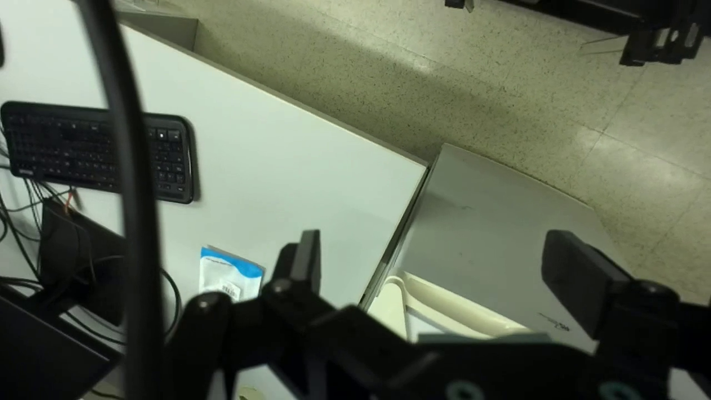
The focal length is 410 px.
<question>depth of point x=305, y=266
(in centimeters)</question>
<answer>12.8 cm</answer>
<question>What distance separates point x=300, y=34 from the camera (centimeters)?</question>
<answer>135.8 cm</answer>
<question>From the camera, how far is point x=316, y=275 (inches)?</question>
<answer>5.2 in</answer>
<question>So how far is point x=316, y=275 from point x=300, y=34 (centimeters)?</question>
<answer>136.7 cm</answer>
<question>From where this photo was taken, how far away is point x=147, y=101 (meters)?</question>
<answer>0.739 m</answer>
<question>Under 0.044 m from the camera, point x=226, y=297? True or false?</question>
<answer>false</answer>
